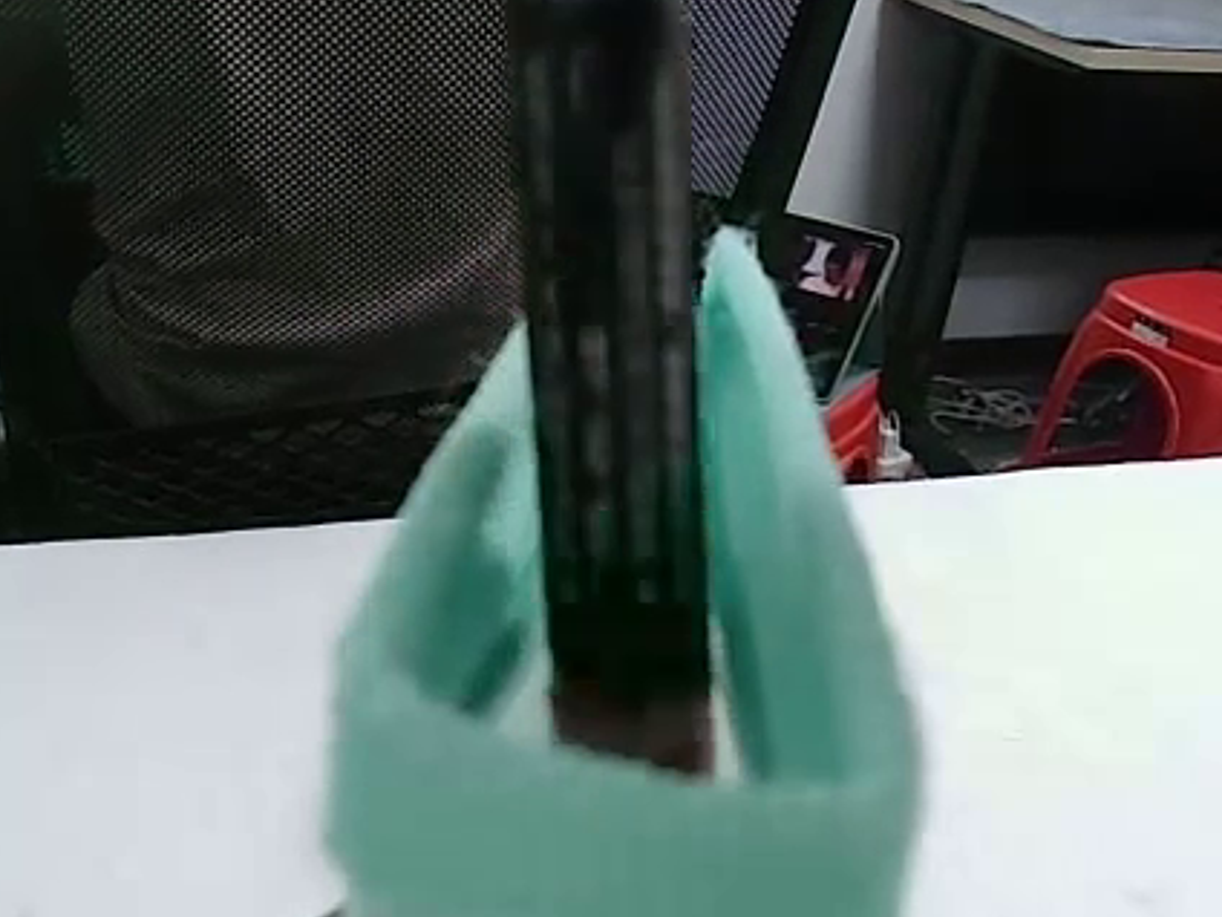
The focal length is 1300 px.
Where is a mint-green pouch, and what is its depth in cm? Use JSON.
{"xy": [621, 826], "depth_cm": 6.9}
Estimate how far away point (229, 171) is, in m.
0.866
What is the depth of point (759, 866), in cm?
7.0
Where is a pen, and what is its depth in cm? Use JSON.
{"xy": [609, 390], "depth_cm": 8.0}
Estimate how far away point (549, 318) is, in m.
0.080
